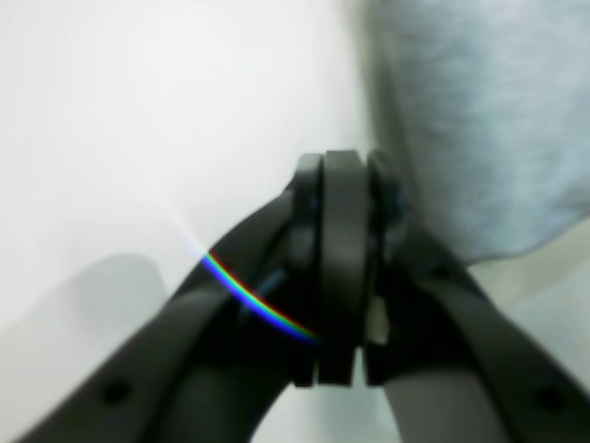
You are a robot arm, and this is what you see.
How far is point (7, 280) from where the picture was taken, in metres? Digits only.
0.192
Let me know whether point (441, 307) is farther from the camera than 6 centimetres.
yes
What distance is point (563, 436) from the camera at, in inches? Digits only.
2.2
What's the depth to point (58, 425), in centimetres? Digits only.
6.2
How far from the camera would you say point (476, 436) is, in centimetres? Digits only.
6.6
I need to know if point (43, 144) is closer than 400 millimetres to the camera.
yes
